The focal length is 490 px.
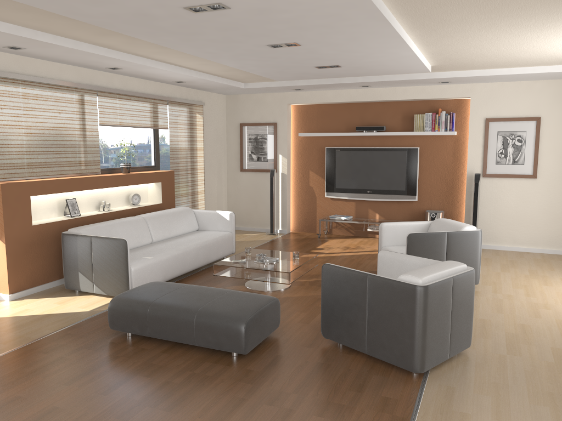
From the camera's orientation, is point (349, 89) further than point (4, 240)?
Yes

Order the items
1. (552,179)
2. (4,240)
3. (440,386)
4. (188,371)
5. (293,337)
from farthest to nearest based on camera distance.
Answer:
(552,179) > (4,240) > (293,337) > (188,371) > (440,386)

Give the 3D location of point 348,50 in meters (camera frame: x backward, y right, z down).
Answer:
(-4.79, 0.66, -1.58)

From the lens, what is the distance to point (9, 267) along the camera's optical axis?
4.97 metres

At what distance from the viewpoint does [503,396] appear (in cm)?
308

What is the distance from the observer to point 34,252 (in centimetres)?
524

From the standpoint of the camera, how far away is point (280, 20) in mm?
3646

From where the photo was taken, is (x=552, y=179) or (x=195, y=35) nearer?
(x=195, y=35)

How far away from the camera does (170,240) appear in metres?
6.21

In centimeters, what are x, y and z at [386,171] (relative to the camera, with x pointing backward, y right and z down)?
(-815, 176, -65)

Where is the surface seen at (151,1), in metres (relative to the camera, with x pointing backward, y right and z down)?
(-3.18, -0.85, -1.37)

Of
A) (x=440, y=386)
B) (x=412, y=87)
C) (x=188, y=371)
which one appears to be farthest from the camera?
(x=412, y=87)

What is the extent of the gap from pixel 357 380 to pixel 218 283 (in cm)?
265

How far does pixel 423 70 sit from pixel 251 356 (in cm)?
423

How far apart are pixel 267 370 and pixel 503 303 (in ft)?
9.08

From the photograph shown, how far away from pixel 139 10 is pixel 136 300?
7.23 ft

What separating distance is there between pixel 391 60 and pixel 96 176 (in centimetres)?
375

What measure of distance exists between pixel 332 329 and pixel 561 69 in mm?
4782

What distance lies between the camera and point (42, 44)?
14.9 ft

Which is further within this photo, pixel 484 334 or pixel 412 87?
pixel 412 87

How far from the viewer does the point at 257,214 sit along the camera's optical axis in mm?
9028

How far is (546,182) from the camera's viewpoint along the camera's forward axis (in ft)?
23.3

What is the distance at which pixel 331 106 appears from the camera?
8473mm
